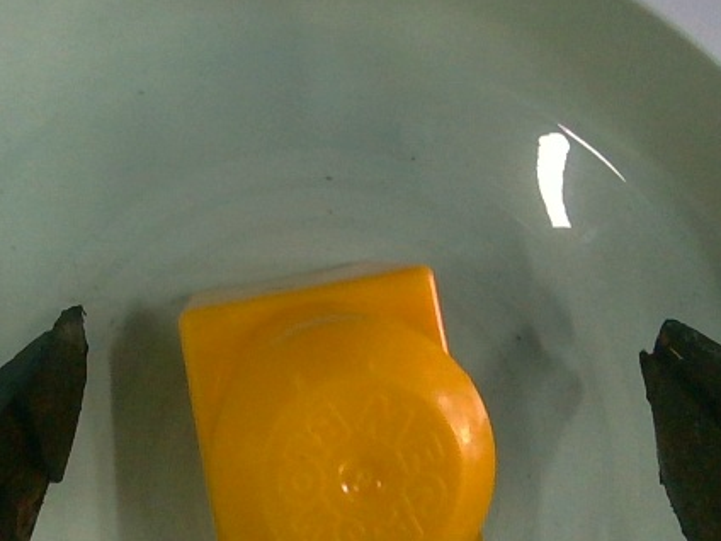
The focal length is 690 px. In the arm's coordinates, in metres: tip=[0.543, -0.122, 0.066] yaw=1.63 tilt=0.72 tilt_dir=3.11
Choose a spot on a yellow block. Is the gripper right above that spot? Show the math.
Yellow block: at (339, 434)
Going straight down, the gripper lands at: (365, 356)
Offset right in the picture ≈ -0.007 m
Offset up in the picture ≈ -0.008 m
Picture right, in the arm's axes = (cos(yaw), sin(yaw)) = (cos(1.63), sin(1.63)) = (-0.059, 0.998)
Picture up, in the arm's axes = (-sin(yaw), cos(yaw)) = (-0.998, -0.059)
Move = offset right * picture right + offset up * picture up = -0.007 * (-0.059, 0.998) + (-0.008) * (-0.998, -0.059) = (0.008, -0.007) m
Goal = tip + move = (0.543, -0.122) + (0.008, -0.007) = (0.551, -0.129) m
Distance to move = sqrt(0.008^2 + (-0.007)^2) = 0.011 m
Lined up (within 0.02 m)? 0.011 < 0.02, so yes
